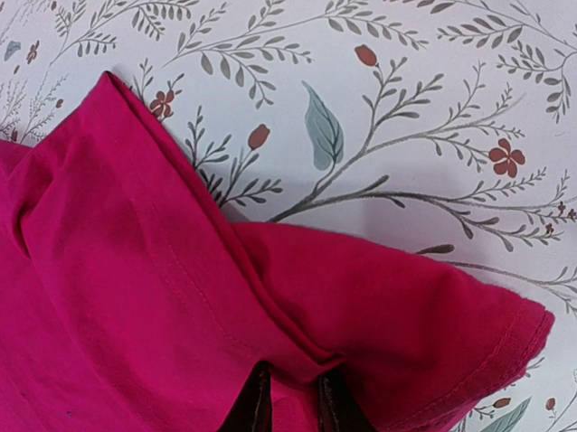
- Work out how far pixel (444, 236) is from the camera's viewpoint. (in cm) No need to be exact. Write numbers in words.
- Ten centimetres.
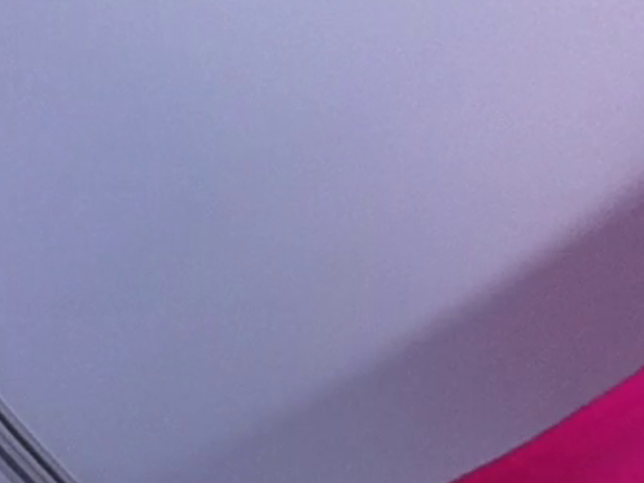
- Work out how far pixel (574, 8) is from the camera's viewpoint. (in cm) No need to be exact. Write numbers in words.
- Forty-four centimetres.
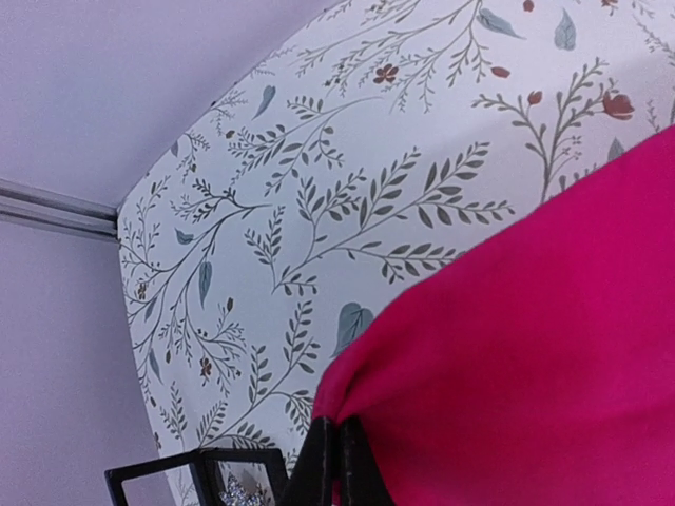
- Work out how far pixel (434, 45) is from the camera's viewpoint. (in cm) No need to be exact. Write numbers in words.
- Eighteen centimetres.
